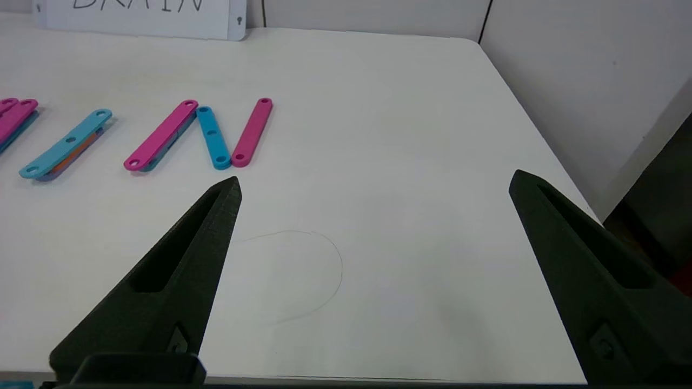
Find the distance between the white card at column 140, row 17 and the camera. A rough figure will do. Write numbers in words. Fifty-eight centimetres.
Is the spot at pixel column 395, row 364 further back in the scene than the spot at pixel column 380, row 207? Nope.
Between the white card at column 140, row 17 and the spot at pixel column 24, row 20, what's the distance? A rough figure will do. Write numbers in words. Twenty-one centimetres.
